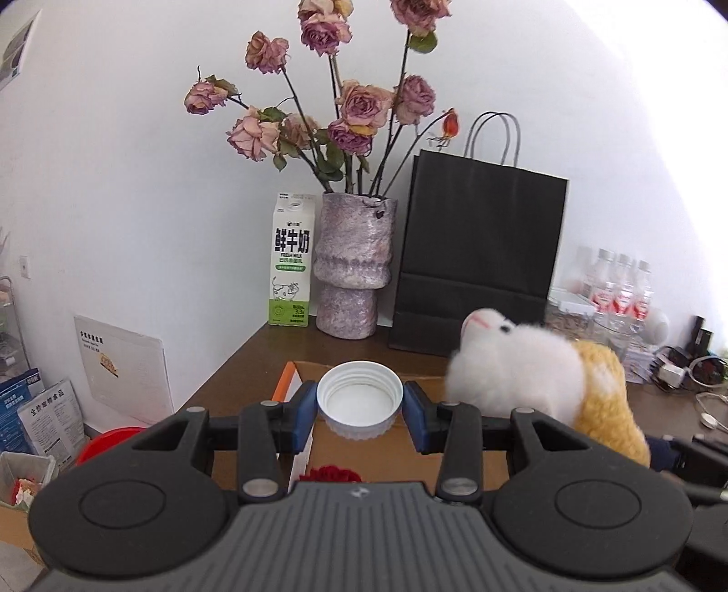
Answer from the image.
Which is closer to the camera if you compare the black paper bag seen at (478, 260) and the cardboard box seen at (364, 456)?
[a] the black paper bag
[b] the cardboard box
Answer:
[b] the cardboard box
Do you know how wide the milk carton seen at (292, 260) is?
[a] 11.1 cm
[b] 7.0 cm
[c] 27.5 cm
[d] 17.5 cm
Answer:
[b] 7.0 cm
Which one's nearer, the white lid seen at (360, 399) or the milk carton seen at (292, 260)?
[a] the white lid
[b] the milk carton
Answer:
[a] the white lid
